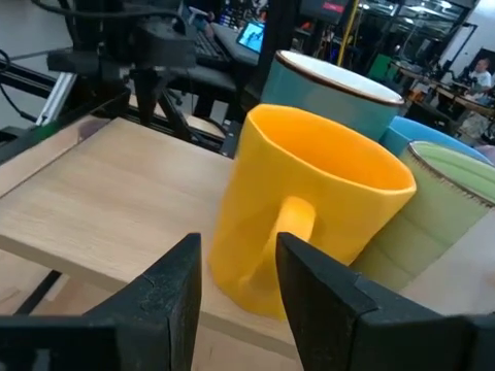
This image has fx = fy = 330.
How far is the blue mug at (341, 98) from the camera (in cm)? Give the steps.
Physical size ≈ 8.6 cm
Edges: (269, 73), (394, 116)
Size in the image = sqrt((394 - 269)^2 + (116 - 73)^2) = 132 px
Distance from the camera = focal length * physical size / size in the image = 330 * 8.6 / 132 = 21.5 cm
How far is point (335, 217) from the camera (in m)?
0.143
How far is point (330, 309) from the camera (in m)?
0.068
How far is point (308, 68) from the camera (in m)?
0.212
